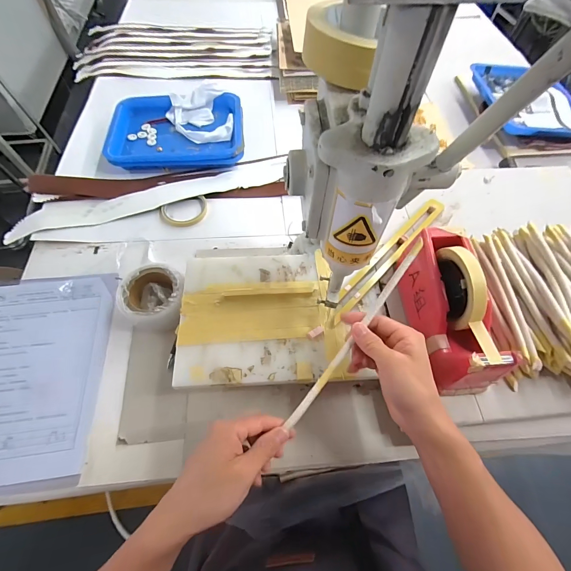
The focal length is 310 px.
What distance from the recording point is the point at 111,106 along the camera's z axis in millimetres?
724

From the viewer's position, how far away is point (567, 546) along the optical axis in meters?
1.365

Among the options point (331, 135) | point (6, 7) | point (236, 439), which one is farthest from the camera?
point (6, 7)

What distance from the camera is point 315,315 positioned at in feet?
1.482

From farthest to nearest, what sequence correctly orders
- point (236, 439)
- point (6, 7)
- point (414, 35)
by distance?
point (6, 7), point (236, 439), point (414, 35)

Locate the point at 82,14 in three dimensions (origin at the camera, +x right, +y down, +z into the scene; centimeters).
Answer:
(-124.4, -166.4, 191.9)

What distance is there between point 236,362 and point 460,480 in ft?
0.899

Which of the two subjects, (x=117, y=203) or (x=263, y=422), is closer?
(x=263, y=422)

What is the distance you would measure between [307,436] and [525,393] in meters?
0.288

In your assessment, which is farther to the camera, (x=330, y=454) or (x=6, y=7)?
(x=6, y=7)

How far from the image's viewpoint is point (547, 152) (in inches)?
27.53

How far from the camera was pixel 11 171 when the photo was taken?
136.9 cm

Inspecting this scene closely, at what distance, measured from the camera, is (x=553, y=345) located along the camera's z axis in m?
0.374

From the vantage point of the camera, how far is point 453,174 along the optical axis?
0.298 m

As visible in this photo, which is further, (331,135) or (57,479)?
(57,479)

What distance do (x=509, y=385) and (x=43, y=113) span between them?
207.9cm

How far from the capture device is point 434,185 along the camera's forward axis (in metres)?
0.304

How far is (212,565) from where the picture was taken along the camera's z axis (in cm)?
48.4

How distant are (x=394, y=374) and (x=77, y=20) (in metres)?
2.616

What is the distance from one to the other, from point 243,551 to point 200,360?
1.094 ft

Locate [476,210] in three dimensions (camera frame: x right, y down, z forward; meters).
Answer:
(0.339, -0.133, 0.555)

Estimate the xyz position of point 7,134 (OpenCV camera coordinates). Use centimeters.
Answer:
(-124.9, -67.7, 140.5)

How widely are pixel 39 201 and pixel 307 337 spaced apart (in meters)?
0.562
